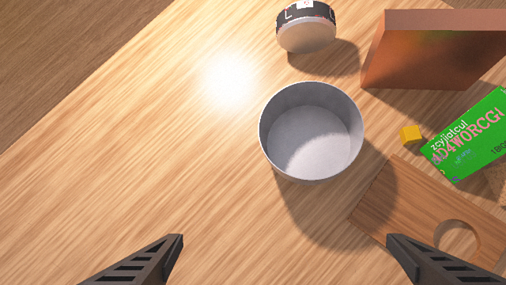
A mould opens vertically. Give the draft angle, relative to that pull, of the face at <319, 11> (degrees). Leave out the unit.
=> 67
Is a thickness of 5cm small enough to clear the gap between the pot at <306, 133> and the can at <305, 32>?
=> Yes.
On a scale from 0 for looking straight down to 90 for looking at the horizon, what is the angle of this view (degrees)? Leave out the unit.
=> 18
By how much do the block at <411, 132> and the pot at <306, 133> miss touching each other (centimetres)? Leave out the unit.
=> 6
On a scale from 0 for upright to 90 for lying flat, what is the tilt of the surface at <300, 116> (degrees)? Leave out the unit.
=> 90
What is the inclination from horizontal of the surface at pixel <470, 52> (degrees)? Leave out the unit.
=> 90
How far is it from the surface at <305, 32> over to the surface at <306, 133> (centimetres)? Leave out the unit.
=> 14
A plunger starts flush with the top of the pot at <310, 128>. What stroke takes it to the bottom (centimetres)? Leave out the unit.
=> 7
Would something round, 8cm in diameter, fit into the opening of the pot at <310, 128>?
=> Yes.
